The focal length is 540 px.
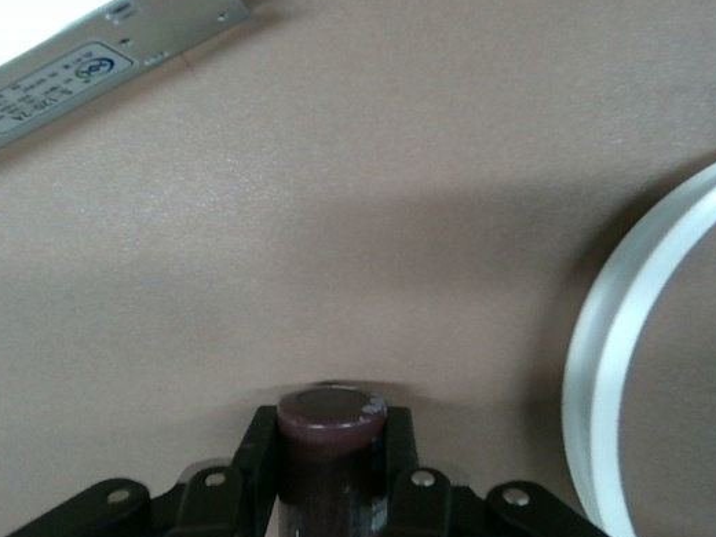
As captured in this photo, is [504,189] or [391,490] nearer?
[391,490]

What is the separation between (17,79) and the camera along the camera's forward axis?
0.136 metres

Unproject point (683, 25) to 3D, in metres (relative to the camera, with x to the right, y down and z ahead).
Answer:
(0.094, -0.070, 0.149)

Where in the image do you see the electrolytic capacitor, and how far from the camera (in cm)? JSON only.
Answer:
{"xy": [329, 450], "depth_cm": 13.2}

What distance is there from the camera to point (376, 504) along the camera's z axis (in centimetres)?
13.8

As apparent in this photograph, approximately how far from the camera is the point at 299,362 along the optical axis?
16.8 cm

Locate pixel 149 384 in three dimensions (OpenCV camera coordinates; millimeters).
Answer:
(-67, 37, 172)

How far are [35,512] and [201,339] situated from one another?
8.4 cm

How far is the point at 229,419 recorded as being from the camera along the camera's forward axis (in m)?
0.171

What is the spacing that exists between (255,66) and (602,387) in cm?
13.4

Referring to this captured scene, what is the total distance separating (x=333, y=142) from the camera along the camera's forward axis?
0.525 ft

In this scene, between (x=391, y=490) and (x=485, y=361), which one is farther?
(x=485, y=361)

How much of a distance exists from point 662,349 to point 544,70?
0.297ft

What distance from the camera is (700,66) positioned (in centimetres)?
15.0

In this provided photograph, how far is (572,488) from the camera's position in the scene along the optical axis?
6.53 inches

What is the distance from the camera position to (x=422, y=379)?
16.6cm
